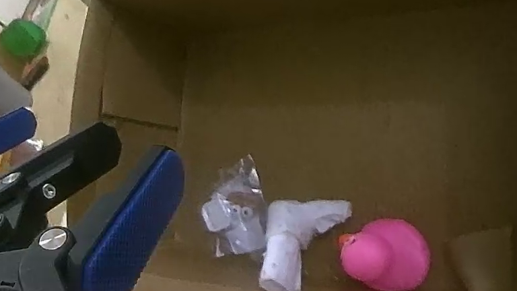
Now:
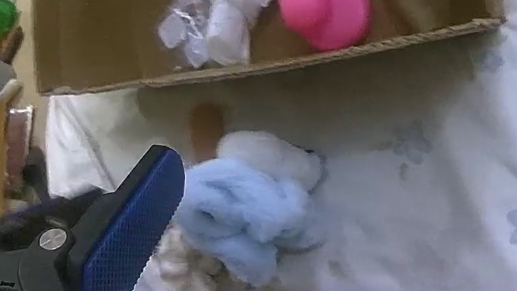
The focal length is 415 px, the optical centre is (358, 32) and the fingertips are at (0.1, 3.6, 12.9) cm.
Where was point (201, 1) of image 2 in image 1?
[250, 193]
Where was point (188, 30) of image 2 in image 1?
[233, 219]
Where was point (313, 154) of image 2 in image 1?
out of view
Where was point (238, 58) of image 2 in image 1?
out of view
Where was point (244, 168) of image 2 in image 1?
out of view
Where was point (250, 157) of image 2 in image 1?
out of view
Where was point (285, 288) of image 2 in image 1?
out of view
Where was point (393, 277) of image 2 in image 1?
out of view
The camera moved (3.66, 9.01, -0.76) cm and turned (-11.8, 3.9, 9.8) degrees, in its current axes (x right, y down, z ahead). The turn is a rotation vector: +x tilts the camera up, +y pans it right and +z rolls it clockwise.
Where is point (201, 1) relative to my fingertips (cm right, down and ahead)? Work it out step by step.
Match in image 1: (250, 193)
Lens distortion: too large to triangulate
Depth: about 28.4 cm
Right of the camera: about -11.3 cm
Down from the camera: about -2.3 cm
Offset = (right, down, depth) - fingertips = (-11.3, -2.3, 28.4) - (0.1, 3.6, 12.9) = (-11.4, -5.9, 15.5) cm
Is that point where the fingertips would close? no
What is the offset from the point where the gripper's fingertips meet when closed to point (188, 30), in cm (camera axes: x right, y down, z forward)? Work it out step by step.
Match in image 1: (233, 219)
Lens distortion: too large to triangulate
Depth: about 28.1 cm
Right of the camera: about -12.3 cm
Down from the camera: about -0.2 cm
Offset = (right, down, depth) - fingertips = (-12.3, -0.2, 28.1) - (0.1, 3.6, 12.9) = (-12.4, -3.8, 15.2) cm
Is that point where the fingertips would close? no
